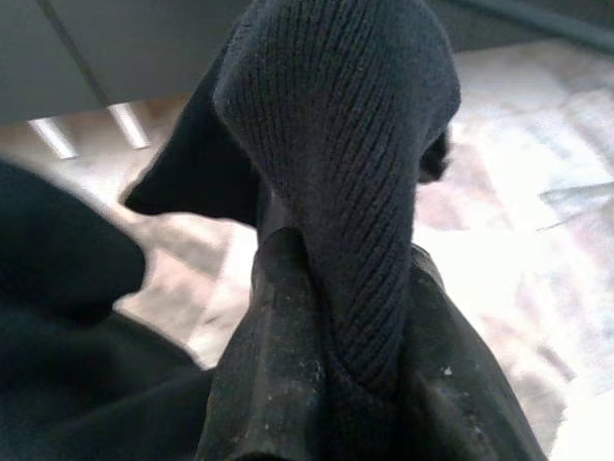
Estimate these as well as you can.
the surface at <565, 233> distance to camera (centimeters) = 85.4
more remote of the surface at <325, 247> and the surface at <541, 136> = surface at <541, 136>
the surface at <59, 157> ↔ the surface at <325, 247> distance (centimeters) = 115.2
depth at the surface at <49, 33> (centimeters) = 69.3
